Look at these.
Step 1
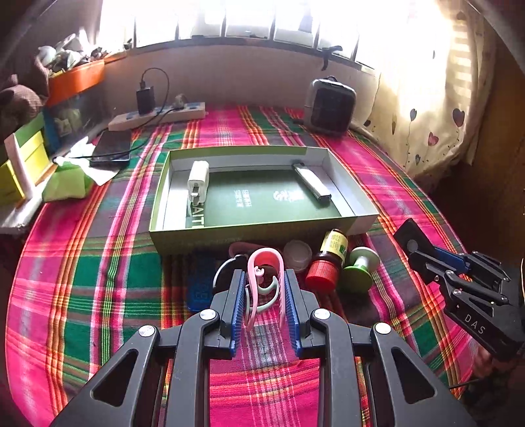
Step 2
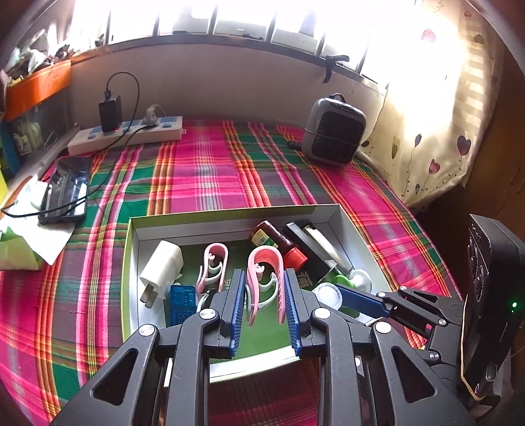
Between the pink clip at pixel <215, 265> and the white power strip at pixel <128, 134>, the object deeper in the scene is the white power strip.
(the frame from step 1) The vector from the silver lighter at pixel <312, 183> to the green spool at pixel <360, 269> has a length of 14.5 centimetres.
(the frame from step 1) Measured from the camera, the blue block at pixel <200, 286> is 15.2 centimetres away.
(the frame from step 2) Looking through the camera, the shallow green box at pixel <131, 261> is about 15.1 centimetres away.
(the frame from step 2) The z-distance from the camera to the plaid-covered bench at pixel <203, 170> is 28.4 centimetres.
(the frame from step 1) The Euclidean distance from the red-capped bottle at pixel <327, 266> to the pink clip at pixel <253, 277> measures 7.8 centimetres.
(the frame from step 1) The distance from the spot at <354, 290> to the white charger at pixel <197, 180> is 19.5 centimetres.
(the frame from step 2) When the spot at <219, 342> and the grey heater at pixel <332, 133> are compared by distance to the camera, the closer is the spot at <219, 342>.
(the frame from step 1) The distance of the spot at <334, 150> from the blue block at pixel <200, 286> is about 36.4 centimetres.
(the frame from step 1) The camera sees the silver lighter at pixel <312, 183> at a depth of 26.6 centimetres.
